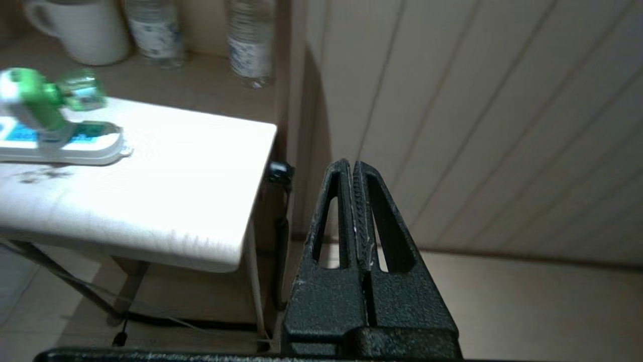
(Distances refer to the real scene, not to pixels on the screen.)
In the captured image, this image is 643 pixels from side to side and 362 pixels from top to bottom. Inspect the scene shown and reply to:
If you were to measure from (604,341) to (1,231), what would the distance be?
1528 millimetres

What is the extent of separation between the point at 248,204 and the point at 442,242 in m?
0.86

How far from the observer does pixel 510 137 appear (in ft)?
2.20

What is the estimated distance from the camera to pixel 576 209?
847 mm

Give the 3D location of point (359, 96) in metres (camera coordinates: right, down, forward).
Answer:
(0.069, -0.160, 0.605)

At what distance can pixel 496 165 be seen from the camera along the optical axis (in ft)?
2.43

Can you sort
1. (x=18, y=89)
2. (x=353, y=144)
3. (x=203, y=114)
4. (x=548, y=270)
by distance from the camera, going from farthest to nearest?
(x=548, y=270), (x=353, y=144), (x=203, y=114), (x=18, y=89)

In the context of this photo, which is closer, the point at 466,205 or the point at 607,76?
the point at 607,76

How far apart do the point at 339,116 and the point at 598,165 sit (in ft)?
1.95

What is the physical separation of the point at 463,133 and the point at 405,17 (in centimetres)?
28.5

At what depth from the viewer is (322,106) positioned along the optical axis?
62.9cm

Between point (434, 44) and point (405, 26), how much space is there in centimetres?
5.9

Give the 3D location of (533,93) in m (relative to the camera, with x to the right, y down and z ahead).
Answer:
(0.386, -0.161, 0.583)

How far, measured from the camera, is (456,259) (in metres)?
1.15

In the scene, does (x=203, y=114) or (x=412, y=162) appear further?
(x=412, y=162)

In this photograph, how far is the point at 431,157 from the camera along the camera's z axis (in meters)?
0.74

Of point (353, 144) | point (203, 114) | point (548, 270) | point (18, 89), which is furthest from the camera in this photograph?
point (548, 270)

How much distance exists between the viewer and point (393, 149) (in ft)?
2.37

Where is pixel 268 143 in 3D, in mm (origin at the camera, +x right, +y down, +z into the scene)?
(-70, -49, 412)

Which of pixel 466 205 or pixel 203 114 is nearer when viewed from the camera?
pixel 203 114

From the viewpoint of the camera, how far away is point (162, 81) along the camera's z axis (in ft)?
1.51

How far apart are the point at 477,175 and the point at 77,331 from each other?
1119mm

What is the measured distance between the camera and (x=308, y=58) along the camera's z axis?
548mm
